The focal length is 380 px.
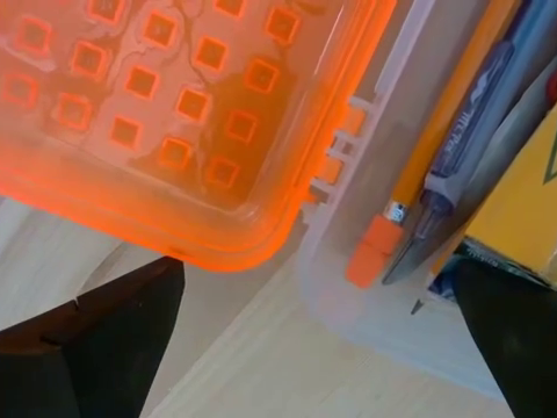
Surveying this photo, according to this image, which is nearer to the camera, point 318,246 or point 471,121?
point 471,121

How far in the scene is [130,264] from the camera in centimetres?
14.2

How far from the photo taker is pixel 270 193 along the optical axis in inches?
4.96

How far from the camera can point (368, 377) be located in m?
0.14

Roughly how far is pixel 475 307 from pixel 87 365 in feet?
0.29

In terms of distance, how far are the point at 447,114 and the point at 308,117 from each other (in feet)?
0.14

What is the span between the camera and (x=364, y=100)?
122 millimetres

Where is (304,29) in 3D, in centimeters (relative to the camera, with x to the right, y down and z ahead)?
(0.8, -5.6, 11.7)

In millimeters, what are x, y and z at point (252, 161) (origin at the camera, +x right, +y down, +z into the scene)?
(-9, -15, 124)

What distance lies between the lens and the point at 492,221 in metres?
0.09

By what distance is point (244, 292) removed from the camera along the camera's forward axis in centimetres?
13.9

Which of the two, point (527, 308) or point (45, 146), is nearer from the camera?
point (527, 308)

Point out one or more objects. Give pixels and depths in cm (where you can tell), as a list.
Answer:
- orange pencil (434, 151)
- purple pen (480, 128): 10.2 cm

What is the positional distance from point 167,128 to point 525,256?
0.357 ft

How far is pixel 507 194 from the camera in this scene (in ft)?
0.30

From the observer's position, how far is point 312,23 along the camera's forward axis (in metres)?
0.12

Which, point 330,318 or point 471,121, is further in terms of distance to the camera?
point 330,318

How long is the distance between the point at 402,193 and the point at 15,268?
147 millimetres
